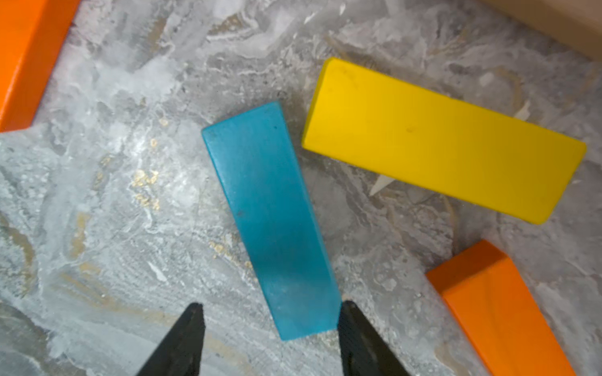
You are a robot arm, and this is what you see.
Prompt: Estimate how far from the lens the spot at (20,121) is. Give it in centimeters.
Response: ~9.2 centimeters

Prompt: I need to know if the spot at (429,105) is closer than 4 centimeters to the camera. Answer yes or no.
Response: no

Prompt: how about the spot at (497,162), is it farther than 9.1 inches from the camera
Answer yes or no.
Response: no

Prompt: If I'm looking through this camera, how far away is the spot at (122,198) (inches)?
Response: ~4.3 inches

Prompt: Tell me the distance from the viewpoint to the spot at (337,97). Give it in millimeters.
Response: ~89 millimeters

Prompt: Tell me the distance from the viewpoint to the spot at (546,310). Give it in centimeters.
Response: ~14.0 centimeters

